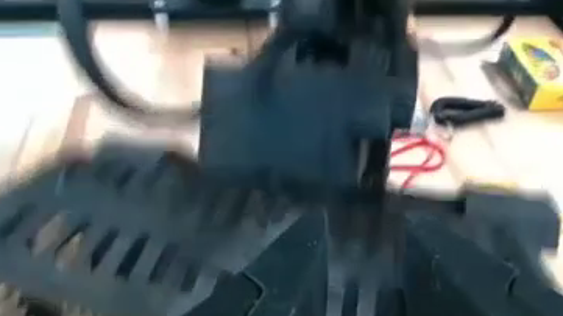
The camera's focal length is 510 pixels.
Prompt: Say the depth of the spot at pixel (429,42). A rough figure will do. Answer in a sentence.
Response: The spot at pixel (429,42) is at a depth of 46 centimetres.

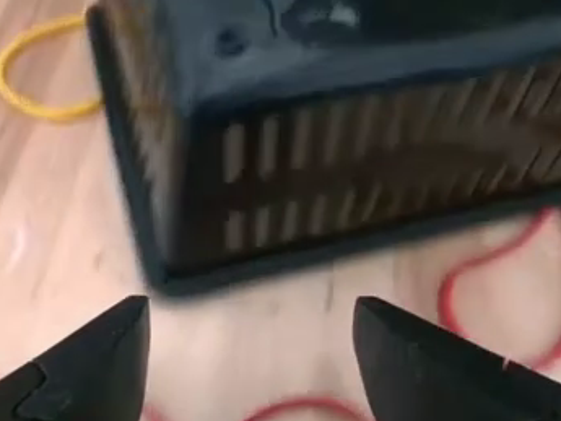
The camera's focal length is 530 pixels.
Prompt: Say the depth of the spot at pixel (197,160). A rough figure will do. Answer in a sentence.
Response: The spot at pixel (197,160) is at a depth of 10 centimetres.

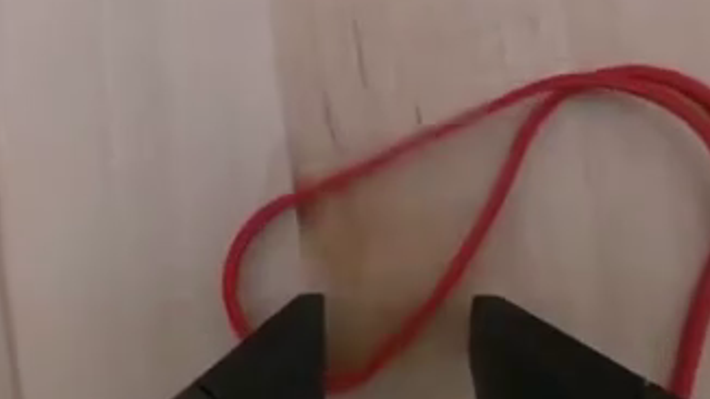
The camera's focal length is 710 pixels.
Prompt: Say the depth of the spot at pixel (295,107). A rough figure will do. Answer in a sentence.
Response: The spot at pixel (295,107) is at a depth of 10 centimetres.

